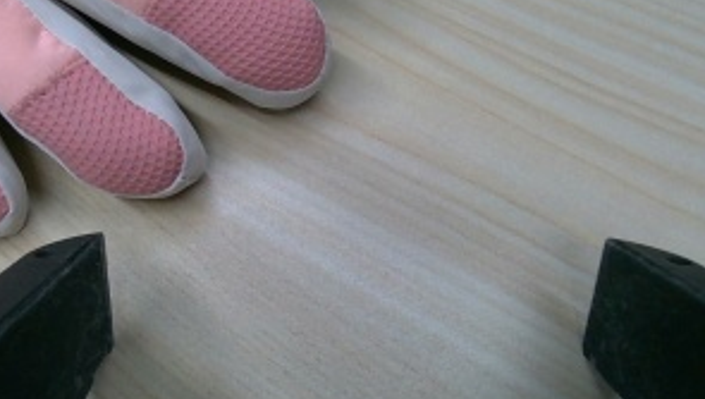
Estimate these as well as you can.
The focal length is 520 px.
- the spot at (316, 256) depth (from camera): 10.7 cm
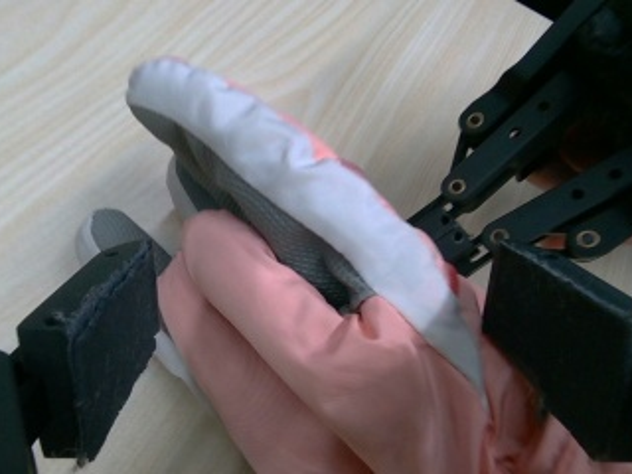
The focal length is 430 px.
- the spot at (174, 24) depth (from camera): 23.8 cm
